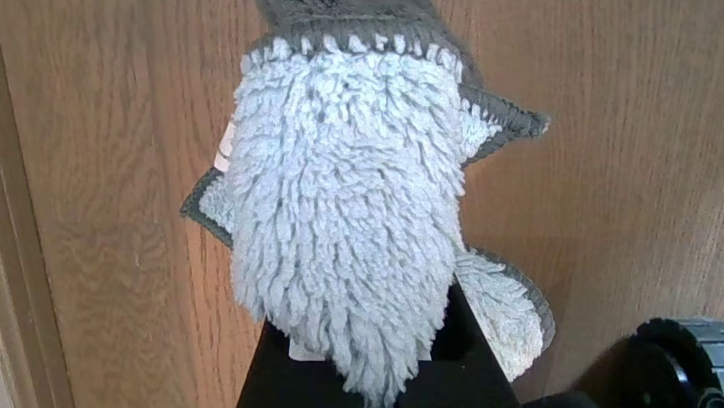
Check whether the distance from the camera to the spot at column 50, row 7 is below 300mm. no
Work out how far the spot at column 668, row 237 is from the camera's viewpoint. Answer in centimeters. 52
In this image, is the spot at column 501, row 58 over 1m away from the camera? no
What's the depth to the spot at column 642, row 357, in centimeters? 51
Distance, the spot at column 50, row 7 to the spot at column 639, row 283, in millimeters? 560
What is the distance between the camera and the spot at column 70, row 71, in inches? 16
